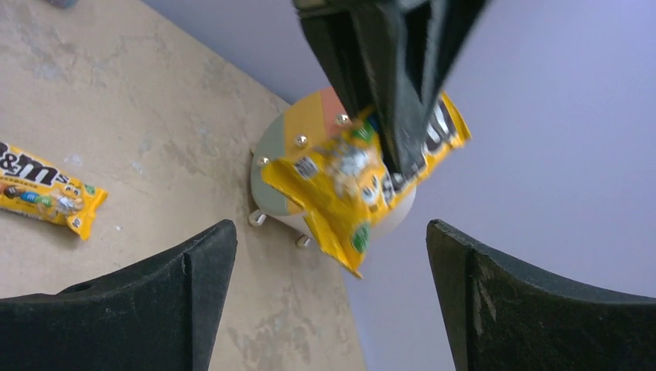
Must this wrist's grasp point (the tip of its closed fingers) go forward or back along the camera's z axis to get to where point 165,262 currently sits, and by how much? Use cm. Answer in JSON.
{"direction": "back", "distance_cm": 5.6}

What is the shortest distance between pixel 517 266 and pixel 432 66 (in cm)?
9.8

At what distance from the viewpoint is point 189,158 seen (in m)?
0.50

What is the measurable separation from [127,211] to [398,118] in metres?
0.36

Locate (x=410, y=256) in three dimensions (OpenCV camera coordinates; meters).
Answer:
(0.159, 0.137, 0.705)

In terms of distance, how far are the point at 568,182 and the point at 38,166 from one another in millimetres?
759

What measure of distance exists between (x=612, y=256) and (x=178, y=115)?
2.403 ft

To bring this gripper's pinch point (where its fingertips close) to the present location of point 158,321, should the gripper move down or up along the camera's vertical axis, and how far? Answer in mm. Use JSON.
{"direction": "down", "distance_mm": 17}

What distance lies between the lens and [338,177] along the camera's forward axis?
0.14 m

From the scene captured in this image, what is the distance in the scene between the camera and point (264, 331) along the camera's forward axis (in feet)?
1.58

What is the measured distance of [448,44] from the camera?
15.4cm

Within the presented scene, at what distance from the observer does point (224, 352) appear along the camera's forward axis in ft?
1.35

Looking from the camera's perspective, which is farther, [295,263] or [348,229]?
[295,263]

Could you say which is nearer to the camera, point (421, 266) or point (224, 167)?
point (224, 167)

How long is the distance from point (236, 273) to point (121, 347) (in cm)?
43.3

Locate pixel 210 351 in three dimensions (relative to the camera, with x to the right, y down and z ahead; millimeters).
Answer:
(-44, 57, 119)

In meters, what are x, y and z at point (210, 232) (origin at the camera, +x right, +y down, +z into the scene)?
(-0.045, 0.015, 0.122)

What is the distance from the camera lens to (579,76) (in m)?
0.64

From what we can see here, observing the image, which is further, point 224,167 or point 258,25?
point 258,25

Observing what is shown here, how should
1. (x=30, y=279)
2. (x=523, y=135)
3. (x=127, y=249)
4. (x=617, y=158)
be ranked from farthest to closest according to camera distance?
1. (x=523, y=135)
2. (x=617, y=158)
3. (x=127, y=249)
4. (x=30, y=279)

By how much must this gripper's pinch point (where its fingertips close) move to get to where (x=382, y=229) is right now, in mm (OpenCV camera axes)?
(81, 49, 406)

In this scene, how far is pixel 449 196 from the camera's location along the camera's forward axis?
696 mm

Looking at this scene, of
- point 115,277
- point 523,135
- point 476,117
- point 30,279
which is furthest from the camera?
point 476,117

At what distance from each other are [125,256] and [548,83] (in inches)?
30.32

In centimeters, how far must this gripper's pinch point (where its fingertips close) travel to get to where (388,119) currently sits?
5.3

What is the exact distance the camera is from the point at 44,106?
0.35 meters

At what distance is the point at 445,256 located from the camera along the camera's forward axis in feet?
0.40
